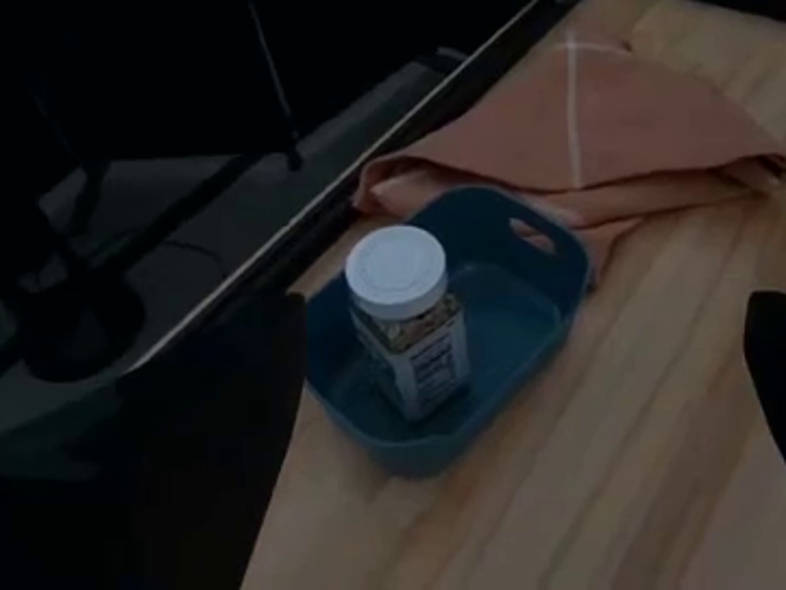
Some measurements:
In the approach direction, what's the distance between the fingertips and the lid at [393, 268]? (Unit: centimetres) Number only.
19
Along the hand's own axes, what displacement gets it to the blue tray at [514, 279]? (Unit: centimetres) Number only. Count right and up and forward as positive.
(2, -13, 29)
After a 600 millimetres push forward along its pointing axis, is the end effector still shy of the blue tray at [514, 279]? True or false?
false
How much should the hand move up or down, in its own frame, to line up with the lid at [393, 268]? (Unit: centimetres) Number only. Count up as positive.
-8
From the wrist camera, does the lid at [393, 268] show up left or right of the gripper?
left
